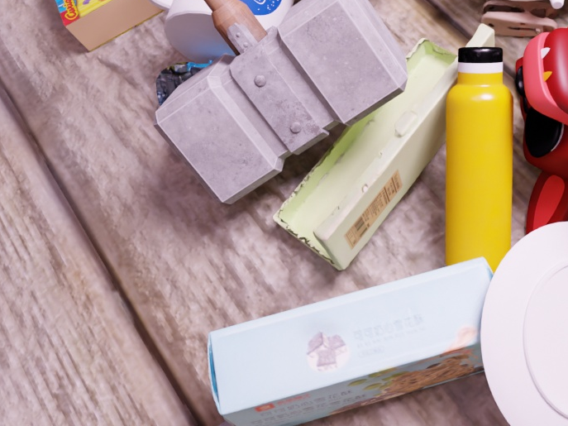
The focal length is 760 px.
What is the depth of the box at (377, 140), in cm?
54.2
